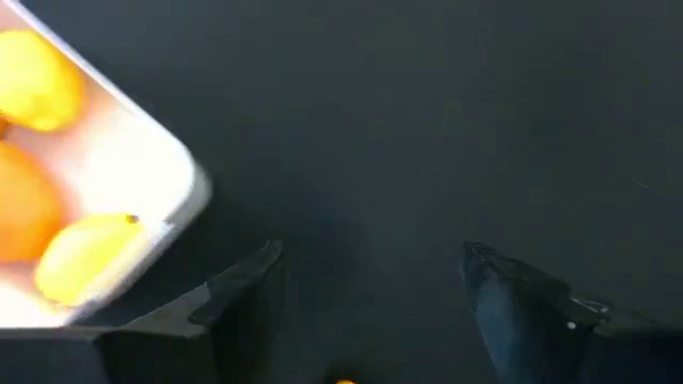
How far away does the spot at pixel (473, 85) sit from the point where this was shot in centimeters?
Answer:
30.1 centimetres
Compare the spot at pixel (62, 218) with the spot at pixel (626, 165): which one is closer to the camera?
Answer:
the spot at pixel (62, 218)
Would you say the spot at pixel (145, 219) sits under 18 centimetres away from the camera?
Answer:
no
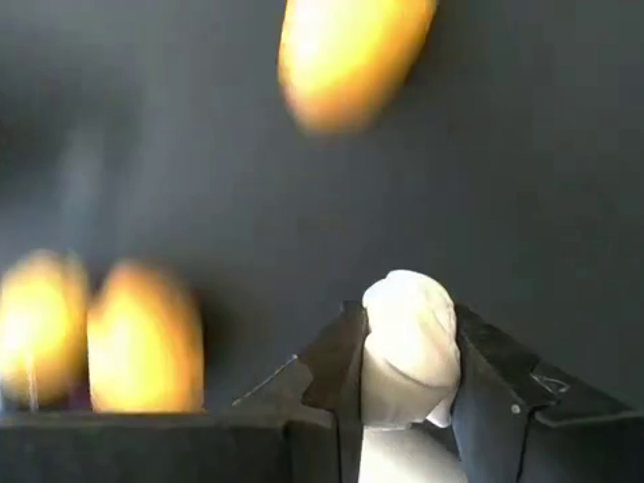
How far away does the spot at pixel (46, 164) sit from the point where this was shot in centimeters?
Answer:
30.7 centimetres
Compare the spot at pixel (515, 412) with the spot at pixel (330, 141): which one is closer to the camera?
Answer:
the spot at pixel (515, 412)
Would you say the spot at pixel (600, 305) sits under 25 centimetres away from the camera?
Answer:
yes
